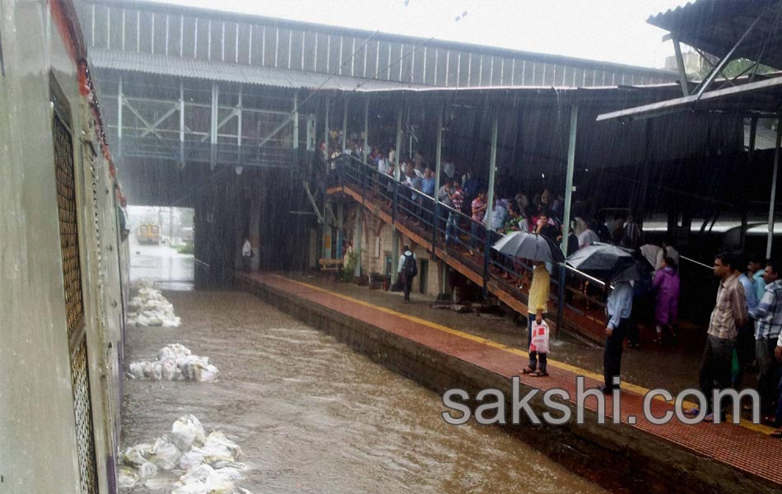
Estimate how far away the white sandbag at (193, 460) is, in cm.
621.5
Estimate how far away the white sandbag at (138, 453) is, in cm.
616.6
